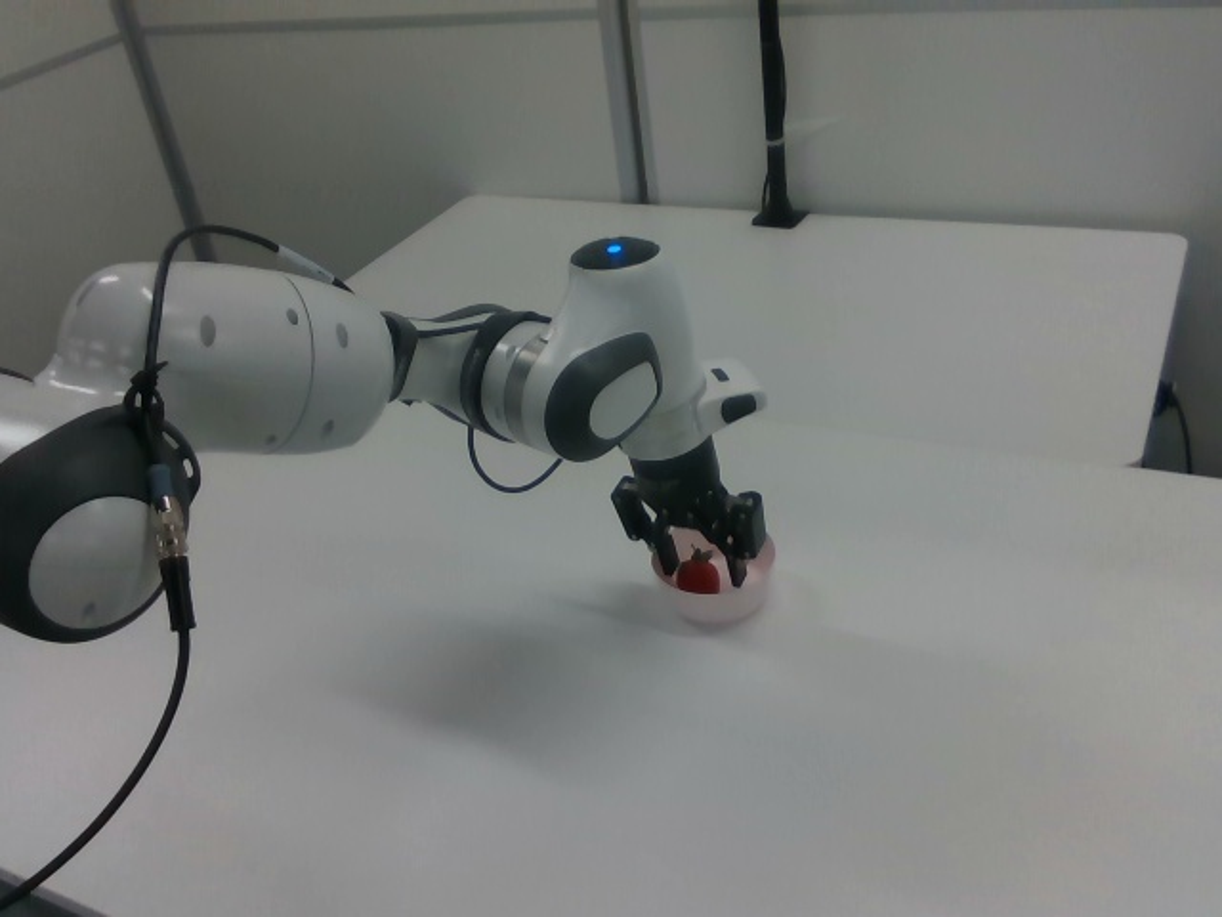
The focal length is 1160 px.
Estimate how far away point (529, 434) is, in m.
0.861
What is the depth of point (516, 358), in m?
0.860
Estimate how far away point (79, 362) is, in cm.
60.6
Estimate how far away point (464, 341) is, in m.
0.896
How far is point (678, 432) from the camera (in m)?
0.942
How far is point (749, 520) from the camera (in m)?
0.999
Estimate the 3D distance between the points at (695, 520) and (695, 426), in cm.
10.7
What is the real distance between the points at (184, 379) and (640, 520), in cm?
55.3
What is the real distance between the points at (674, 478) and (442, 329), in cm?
23.3
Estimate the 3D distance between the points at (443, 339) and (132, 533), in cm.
37.3
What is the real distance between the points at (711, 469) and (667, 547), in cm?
13.0
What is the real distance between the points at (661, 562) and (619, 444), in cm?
17.0
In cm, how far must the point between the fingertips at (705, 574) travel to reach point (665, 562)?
3.9
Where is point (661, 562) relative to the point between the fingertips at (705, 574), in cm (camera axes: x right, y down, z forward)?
-4.1, -1.1, 0.1
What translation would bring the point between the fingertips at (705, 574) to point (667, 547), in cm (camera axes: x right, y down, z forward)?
-3.6, -2.5, -0.1
